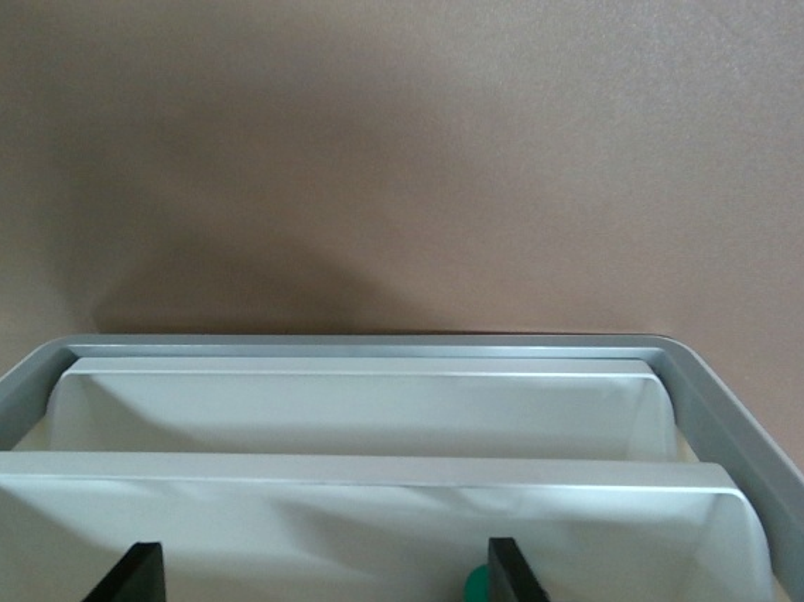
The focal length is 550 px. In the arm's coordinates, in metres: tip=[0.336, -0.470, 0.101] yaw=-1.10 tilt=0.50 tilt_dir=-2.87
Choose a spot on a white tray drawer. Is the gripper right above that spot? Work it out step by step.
White tray drawer: at (332, 488)
Where the gripper would land: (335, 521)
Error right in the picture ≈ 0.000 m
Error up in the picture ≈ 0.013 m
Picture right, in the arm's axes = (cos(yaw), sin(yaw)) = (cos(-1.10), sin(-1.10)) = (0.454, -0.891)
Picture up, in the arm's axes = (-sin(yaw), cos(yaw)) = (0.891, 0.454)
Move = error right * picture right + error up * picture up = 0.000 * (0.454, -0.891) + 0.013 * (0.891, 0.454) = (0.012, 0.006) m
Target = tip + move = (0.336, -0.470) + (0.012, 0.006) = (0.348, -0.464) m
Distance to move = sqrt(0.012^2 + 0.006^2) = 0.013 m
Lined up (within 0.02 m)? 0.013 < 0.02, so yes
